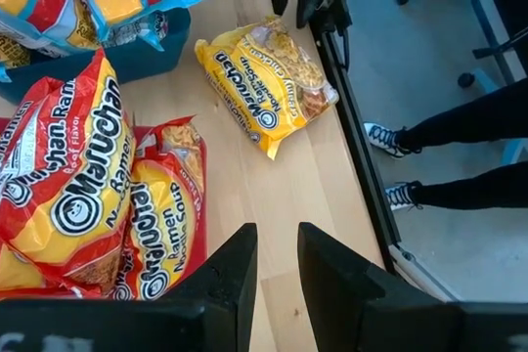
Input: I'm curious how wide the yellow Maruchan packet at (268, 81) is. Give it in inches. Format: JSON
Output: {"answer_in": 5.2}
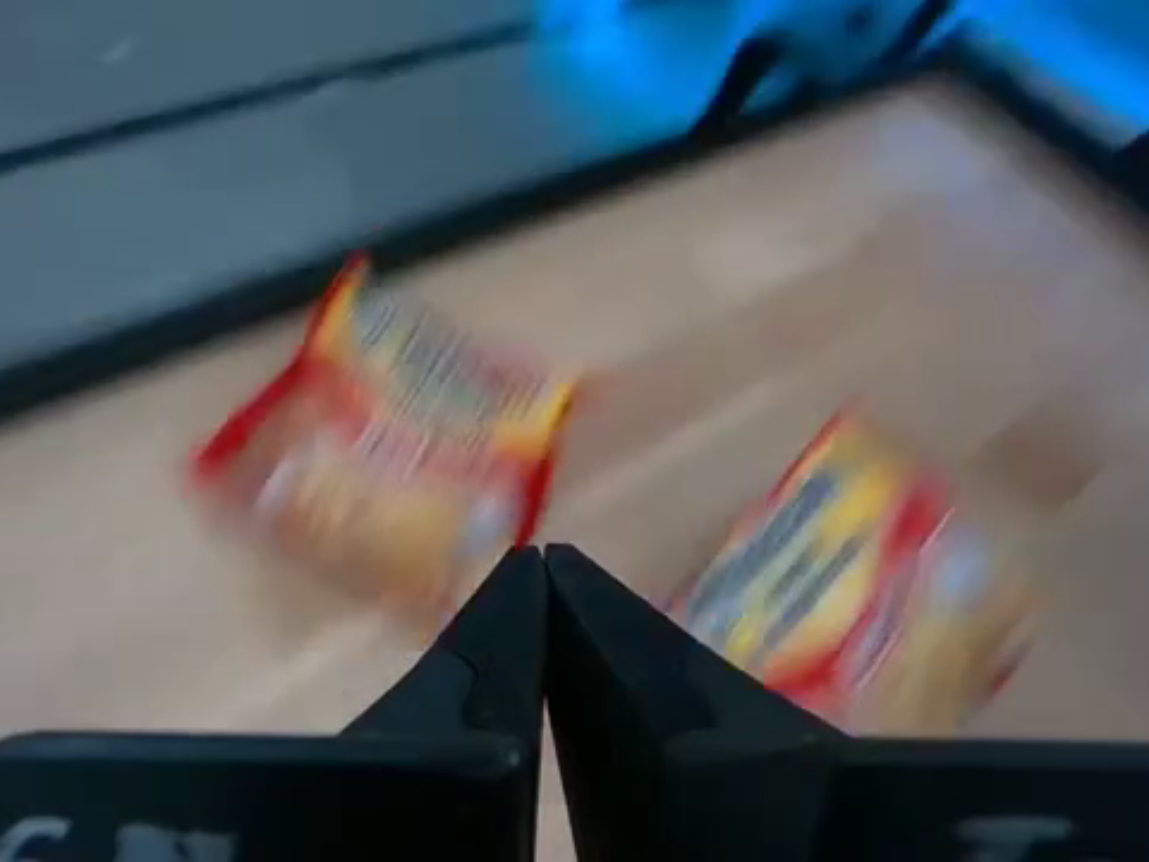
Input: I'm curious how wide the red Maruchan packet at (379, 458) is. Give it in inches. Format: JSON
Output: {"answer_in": 4.8}
